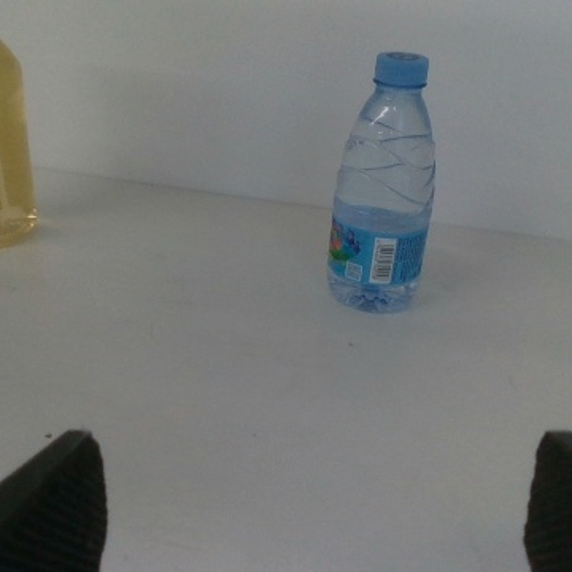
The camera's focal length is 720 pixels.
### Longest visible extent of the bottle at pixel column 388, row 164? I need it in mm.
167mm.

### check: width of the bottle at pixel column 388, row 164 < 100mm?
Yes.

